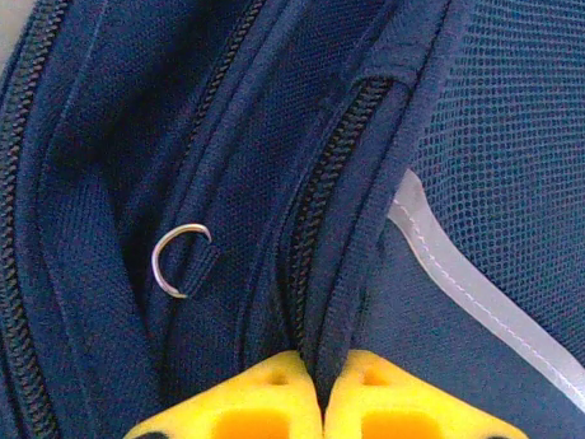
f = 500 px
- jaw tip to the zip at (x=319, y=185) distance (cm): 3.2
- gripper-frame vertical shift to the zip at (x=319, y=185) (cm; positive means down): -3.1
